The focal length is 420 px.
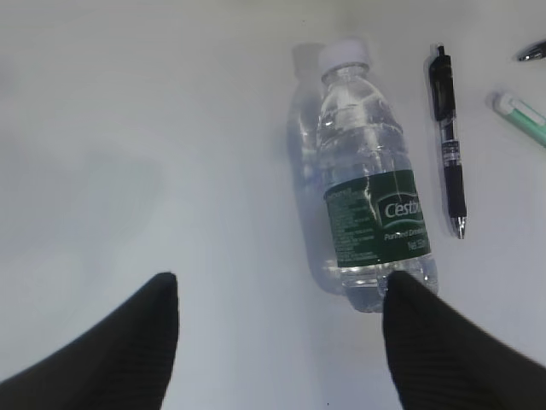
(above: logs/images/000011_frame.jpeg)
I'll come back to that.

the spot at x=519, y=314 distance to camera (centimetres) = 31.3
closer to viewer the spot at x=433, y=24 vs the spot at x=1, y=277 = spot at x=1, y=277
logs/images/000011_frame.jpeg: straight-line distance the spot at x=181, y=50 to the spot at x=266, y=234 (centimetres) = 15.1
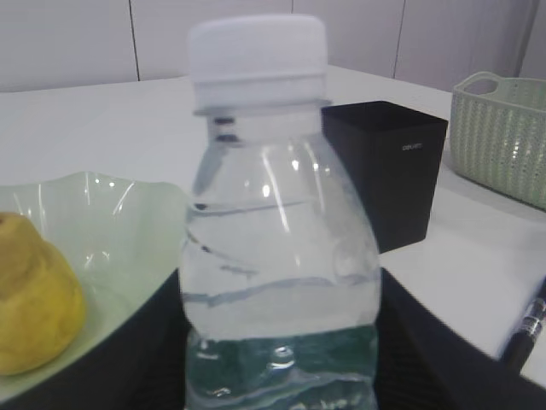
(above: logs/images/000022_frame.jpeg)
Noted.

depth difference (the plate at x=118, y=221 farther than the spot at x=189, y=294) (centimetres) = 21.8
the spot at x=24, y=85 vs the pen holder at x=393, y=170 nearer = pen holder at x=393, y=170
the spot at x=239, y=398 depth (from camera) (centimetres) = 8.7
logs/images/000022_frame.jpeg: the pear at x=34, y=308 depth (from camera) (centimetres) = 20.6
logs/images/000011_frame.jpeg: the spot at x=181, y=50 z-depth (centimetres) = 31.5
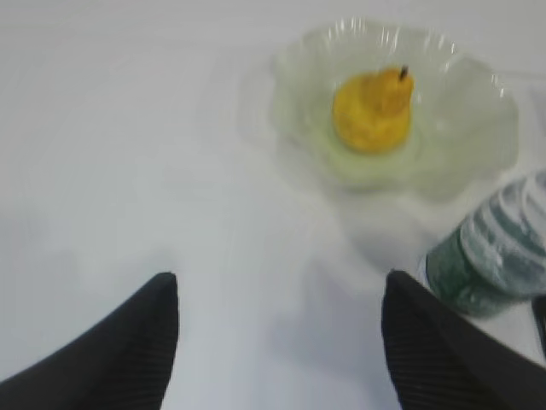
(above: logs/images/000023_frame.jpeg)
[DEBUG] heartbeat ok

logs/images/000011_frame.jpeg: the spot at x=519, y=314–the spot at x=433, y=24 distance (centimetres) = 23.0
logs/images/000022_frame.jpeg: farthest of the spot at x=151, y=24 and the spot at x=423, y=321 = spot at x=151, y=24
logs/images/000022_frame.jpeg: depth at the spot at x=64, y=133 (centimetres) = 49.4
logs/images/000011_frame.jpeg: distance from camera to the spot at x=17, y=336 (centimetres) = 28.4
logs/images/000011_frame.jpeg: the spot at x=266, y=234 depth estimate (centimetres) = 30.4
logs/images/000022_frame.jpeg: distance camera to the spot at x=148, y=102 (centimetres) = 62.2
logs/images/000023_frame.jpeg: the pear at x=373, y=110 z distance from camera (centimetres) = 34.4
